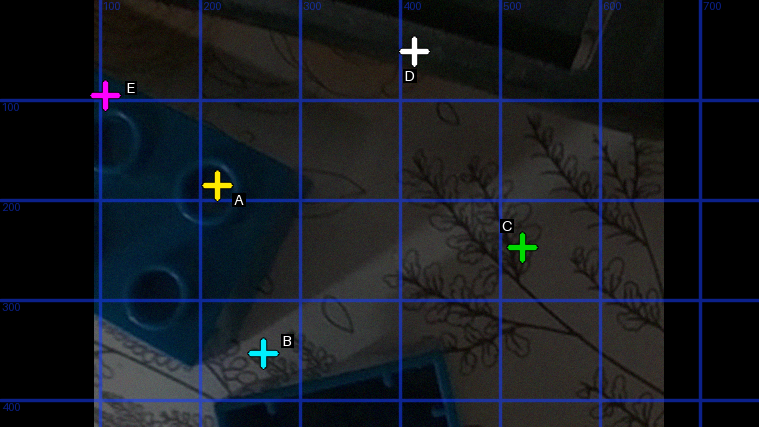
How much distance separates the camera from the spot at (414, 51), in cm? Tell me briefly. Around 9.6 cm.
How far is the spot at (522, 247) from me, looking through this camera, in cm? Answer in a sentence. It's about 12.5 cm away.
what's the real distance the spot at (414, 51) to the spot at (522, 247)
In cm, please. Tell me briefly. 4.2 cm
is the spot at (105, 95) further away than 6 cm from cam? Yes.
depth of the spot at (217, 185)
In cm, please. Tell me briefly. Roughly 10.9 cm.
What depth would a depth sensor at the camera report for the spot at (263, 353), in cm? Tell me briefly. 12.7 cm, roughly.
